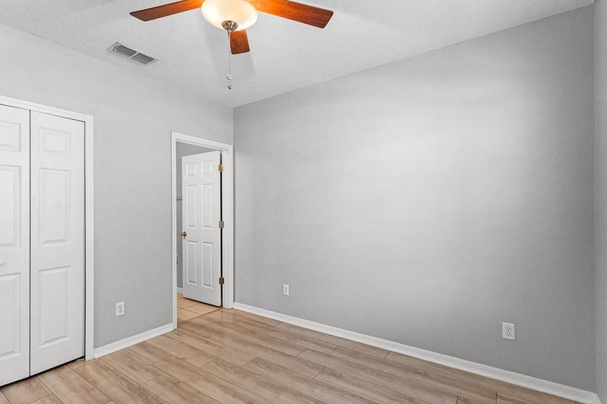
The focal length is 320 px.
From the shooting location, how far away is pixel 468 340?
8.70 ft

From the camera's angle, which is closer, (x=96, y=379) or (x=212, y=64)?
(x=96, y=379)

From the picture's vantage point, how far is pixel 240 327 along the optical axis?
3.47 meters

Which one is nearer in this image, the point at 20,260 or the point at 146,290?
the point at 20,260

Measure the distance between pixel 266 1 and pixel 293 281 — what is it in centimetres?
279

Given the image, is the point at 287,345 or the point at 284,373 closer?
the point at 284,373

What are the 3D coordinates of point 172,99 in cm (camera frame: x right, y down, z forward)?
(-143, -112, 340)

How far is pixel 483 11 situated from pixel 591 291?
2.03 m

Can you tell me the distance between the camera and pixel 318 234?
349 centimetres

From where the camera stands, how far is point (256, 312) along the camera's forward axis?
3.92 m

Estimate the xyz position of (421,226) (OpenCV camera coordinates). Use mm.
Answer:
(1031, 221, 2887)

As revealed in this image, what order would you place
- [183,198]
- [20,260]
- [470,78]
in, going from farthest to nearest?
[183,198] > [470,78] > [20,260]

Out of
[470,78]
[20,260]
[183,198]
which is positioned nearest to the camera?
[20,260]

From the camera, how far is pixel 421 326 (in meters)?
2.87

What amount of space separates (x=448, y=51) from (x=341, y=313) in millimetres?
2605

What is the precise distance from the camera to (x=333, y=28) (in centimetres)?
248

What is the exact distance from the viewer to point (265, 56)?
2870 millimetres

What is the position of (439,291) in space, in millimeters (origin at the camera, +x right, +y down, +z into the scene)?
(1144, 760, 2794)

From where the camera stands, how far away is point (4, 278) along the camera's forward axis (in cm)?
219

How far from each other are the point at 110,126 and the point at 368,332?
313 cm

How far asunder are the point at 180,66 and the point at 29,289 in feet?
7.44

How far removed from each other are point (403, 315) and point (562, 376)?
1108 mm

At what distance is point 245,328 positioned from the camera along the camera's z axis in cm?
343
